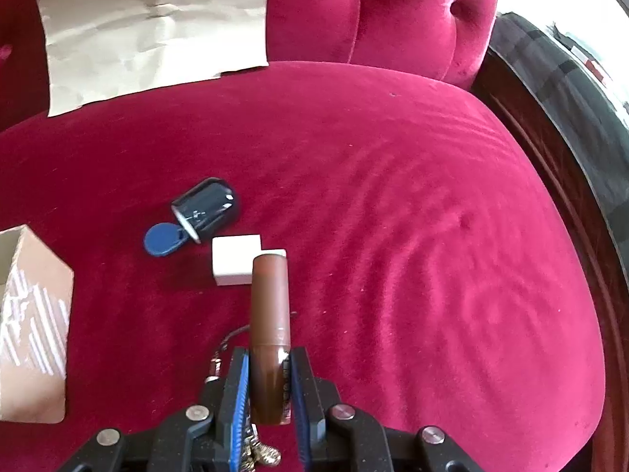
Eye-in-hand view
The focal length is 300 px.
Query: In the photo, is the brown tube further right or further left than the cardboard box at pixel [17, 287]?
Result: right
Query: Is the brown tube too wide for a 0.03 meters grip? (Y/N)
Result: N
